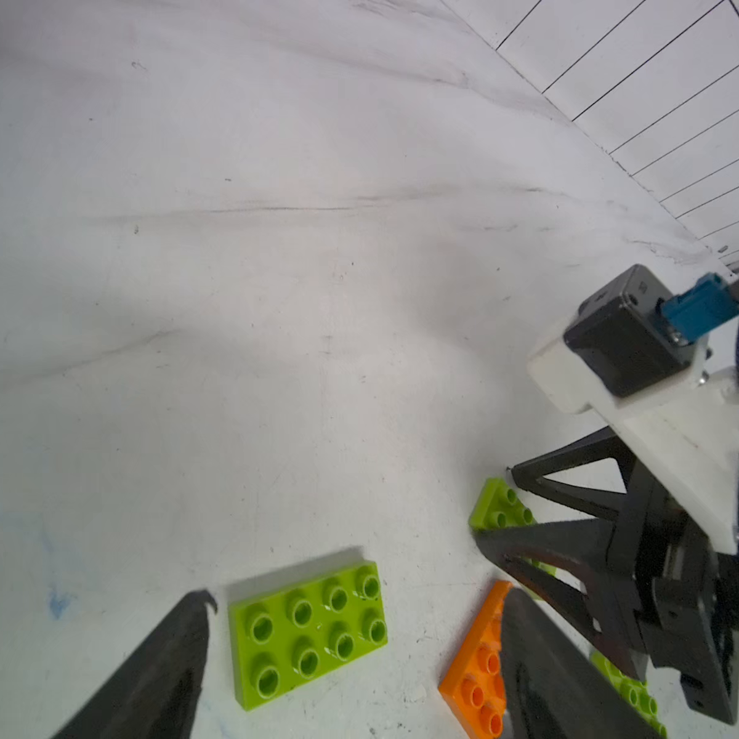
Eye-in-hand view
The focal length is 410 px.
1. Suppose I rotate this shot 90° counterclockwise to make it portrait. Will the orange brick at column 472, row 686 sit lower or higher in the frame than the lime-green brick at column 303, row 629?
higher
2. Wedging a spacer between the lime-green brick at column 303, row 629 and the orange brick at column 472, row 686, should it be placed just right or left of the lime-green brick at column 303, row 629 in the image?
right
